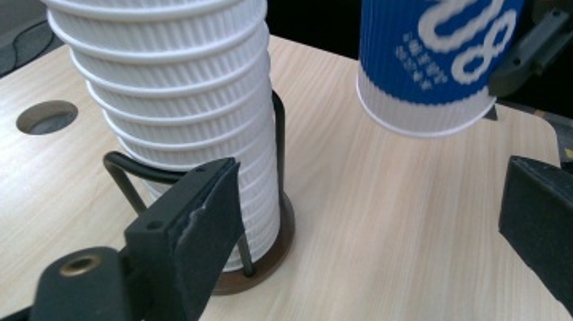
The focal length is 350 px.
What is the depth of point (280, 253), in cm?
26.7
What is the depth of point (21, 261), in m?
0.25
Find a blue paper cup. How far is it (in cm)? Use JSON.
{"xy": [441, 7], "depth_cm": 12.1}
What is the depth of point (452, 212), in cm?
32.4
